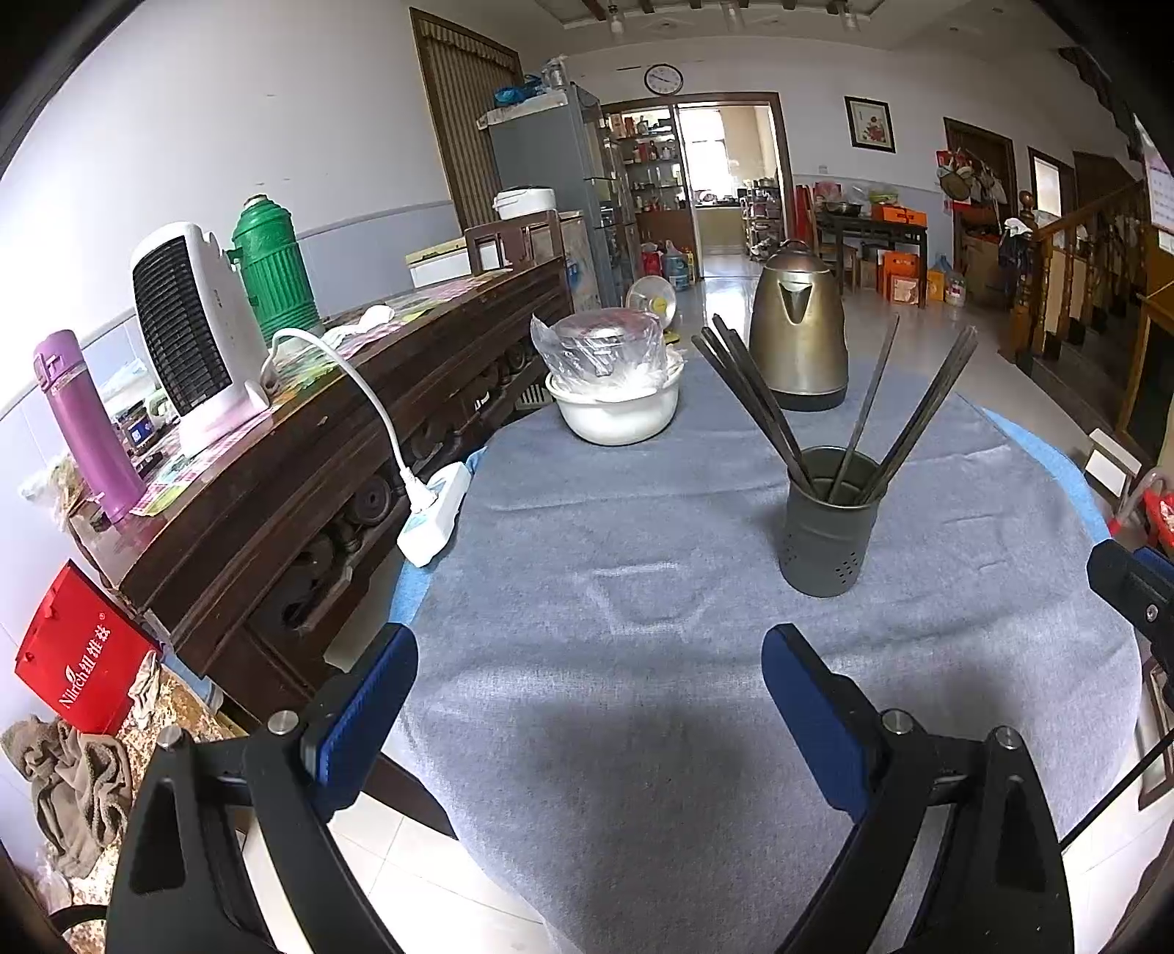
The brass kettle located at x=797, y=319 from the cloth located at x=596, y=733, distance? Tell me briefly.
Estimated: 52.8 cm.
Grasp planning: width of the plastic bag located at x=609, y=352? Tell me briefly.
14.7 cm
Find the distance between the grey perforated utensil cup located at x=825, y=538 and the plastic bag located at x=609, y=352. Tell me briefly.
Close to 31.9 cm.
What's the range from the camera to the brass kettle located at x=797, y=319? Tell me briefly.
Estimated at 50.5 cm.
